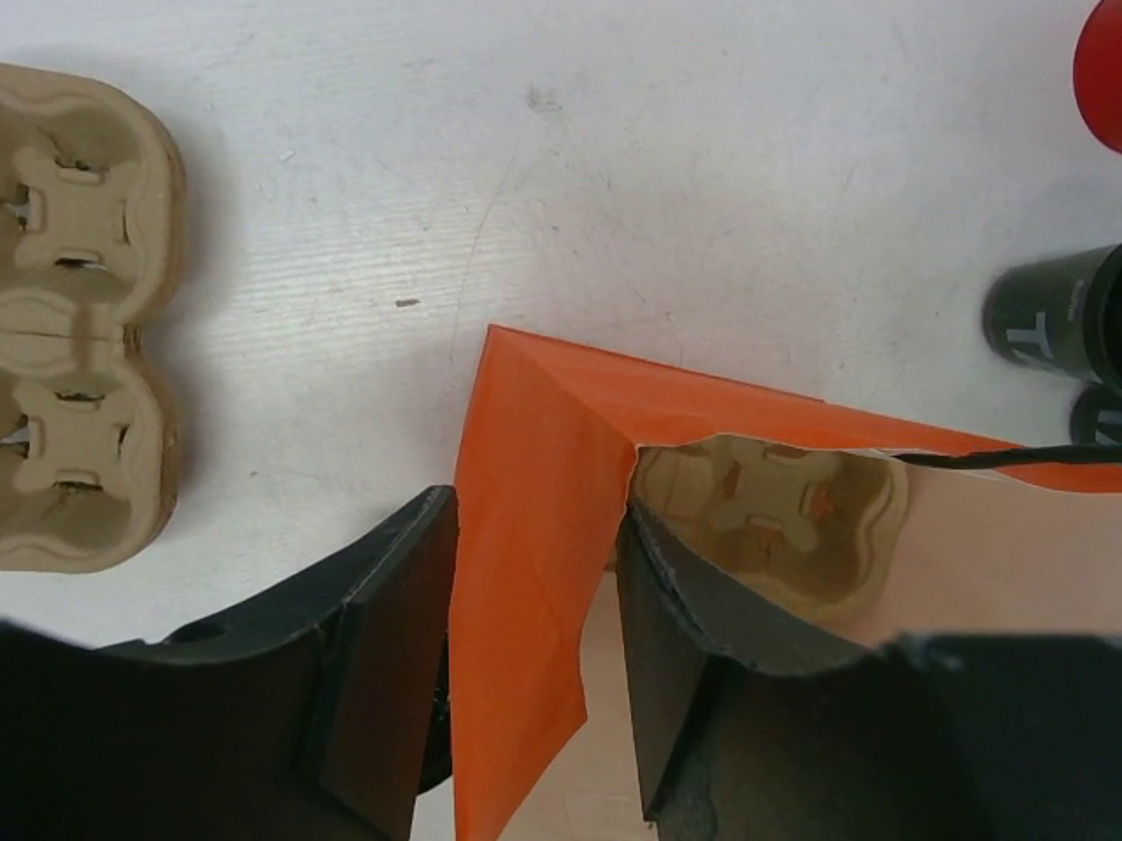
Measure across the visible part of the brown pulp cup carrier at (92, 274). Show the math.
Actual size ≈ 20.8 cm
Opposite edges: (92, 81), (92, 570)
Size in the image = 570 − 81 = 489 px
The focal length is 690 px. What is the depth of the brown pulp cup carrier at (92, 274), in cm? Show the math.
Distance = focal length × actual size ÷ size in the image = 690 × 20.8 ÷ 489 = 29.3 cm
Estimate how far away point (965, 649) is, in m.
0.033
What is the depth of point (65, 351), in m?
0.291
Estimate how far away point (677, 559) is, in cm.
10.3
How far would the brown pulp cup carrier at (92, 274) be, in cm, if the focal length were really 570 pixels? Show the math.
Distance = focal length × actual size ÷ size in the image = 570 × 20.8 ÷ 489 = 24.2 cm
